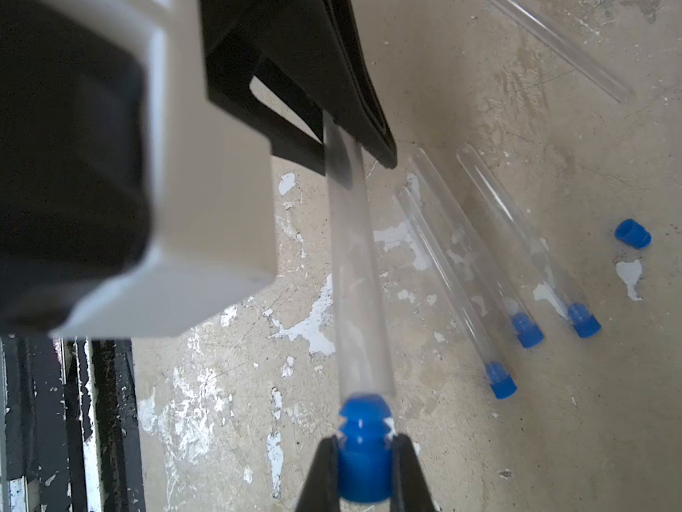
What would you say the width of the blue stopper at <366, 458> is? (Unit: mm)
12 millimetres
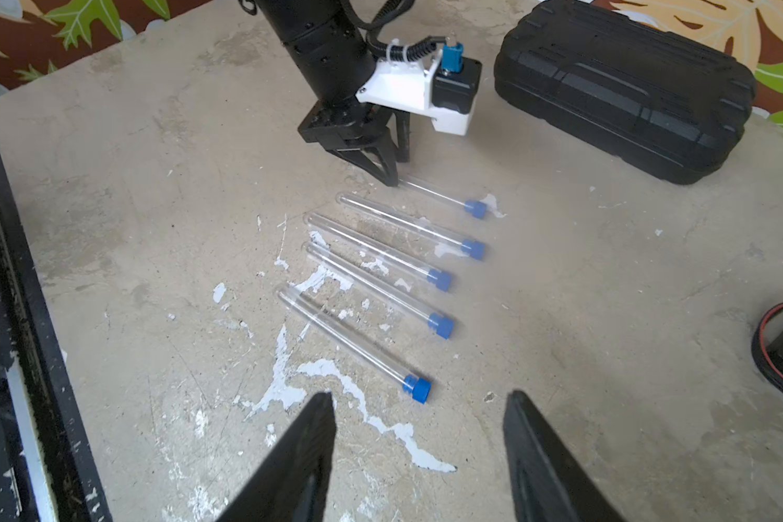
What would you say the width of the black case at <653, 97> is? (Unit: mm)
140 millimetres
